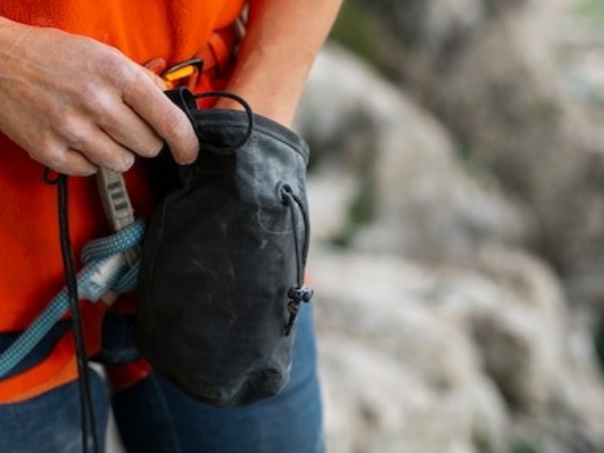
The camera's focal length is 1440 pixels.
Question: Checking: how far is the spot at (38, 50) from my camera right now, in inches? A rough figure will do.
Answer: It's about 35 in away.

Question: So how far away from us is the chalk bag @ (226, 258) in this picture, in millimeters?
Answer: That's 958 mm.

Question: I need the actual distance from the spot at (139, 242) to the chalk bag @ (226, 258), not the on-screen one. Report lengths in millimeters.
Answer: Best guess: 65 mm.

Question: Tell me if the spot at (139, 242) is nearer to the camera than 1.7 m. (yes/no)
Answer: Yes

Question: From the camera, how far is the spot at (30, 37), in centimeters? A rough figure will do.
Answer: That's 90 cm.

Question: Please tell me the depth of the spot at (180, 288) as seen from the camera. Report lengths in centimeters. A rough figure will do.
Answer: It's 97 cm away.

